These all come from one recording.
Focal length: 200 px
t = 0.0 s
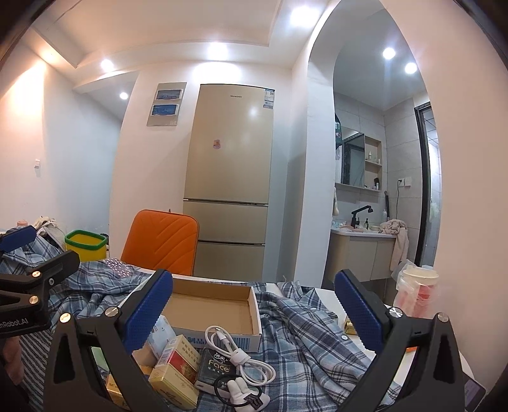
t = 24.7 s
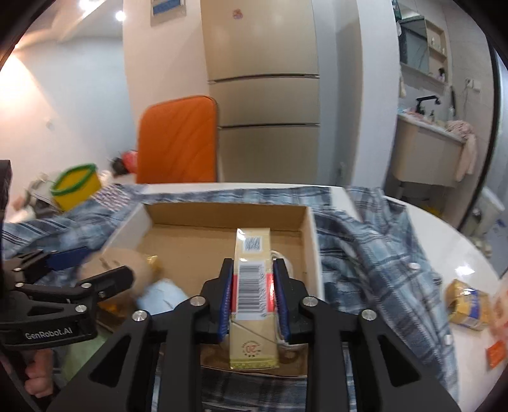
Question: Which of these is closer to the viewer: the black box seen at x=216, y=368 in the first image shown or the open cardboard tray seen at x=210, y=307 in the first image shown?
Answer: the black box

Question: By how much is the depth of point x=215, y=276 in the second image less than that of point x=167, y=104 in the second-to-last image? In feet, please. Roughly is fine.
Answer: 4 feet

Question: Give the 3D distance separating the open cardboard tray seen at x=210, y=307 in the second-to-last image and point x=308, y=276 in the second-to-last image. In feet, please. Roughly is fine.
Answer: 4 feet

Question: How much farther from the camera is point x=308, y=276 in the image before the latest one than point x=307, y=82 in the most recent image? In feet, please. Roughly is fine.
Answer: 2 feet

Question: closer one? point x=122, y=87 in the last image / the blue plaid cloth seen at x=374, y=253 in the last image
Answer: the blue plaid cloth seen at x=374, y=253 in the last image

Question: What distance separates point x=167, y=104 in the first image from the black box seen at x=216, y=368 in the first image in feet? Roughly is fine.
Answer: 7 feet

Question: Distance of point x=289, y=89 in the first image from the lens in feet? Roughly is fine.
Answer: 6 feet

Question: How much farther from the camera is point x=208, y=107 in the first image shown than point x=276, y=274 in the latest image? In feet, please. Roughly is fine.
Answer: 3 feet

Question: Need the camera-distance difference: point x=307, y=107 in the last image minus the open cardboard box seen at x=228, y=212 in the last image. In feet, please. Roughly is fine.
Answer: 2 feet

